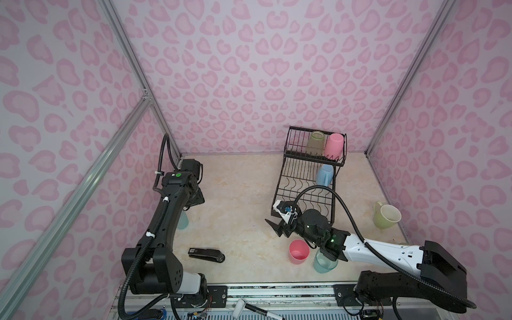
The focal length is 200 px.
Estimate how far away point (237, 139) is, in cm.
118.2
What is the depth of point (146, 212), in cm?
95.6
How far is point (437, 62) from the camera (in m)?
0.778
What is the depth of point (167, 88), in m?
0.946
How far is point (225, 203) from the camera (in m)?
1.020
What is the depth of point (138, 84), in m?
0.888
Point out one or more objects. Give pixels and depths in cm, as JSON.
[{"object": "black wire dish rack", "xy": [345, 138], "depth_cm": 87.0}]
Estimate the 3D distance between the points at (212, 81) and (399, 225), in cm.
113.5
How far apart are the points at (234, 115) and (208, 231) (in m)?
0.602
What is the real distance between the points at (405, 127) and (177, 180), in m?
1.037
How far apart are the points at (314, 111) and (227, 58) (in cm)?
50.3
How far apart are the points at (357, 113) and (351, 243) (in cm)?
75.5
